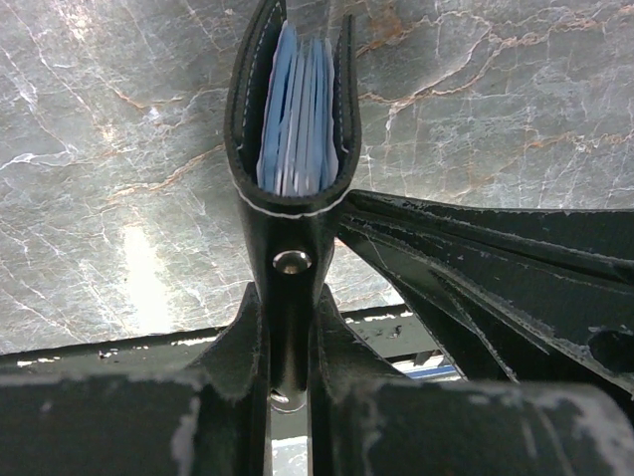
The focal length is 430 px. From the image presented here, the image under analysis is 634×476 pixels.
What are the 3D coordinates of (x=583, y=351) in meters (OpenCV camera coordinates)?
(0.051, 0.022, 0.084)

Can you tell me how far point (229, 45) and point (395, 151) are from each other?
7.3 centimetres

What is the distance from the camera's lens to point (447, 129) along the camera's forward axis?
0.165 meters

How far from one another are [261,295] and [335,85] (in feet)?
0.155

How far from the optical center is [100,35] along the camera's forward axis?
0.116 m

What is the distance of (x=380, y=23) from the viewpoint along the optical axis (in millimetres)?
134

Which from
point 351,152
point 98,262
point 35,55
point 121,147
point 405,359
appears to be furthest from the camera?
point 405,359

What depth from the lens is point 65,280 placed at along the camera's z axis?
0.546 ft

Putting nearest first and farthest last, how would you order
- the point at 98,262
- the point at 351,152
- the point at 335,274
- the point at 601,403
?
the point at 601,403 → the point at 351,152 → the point at 98,262 → the point at 335,274

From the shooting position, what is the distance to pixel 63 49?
11.6 cm

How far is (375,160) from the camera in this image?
167 mm

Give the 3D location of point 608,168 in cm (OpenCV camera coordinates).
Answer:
(13.2, -3.1, 20.1)

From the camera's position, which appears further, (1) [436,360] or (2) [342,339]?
(1) [436,360]

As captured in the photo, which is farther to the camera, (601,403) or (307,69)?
(307,69)

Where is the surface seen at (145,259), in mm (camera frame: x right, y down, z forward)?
(-69, 9, 170)

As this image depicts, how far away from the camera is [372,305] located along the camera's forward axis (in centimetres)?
22.5

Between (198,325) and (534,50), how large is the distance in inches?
6.98

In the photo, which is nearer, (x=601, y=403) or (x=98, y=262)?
(x=601, y=403)

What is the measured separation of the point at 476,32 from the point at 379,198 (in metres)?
0.069

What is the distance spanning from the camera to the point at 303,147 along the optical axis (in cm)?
7.9

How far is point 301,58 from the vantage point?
9.7 cm

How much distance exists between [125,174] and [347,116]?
0.309 ft

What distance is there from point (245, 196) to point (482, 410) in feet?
0.152
